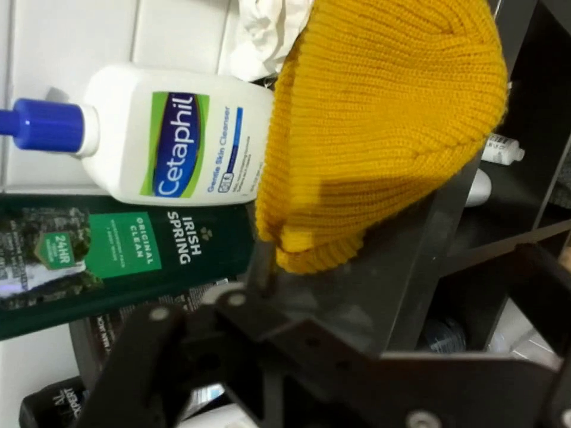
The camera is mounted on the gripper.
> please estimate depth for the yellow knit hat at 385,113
Estimated at 24.9 cm.
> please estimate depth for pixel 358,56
Estimated at 25.0 cm.
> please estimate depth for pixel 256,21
Estimated at 28.2 cm.
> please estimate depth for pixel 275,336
Estimated at 9.3 cm.
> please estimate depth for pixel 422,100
Estimated at 24.2 cm.
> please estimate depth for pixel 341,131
Estimated at 26.0 cm.
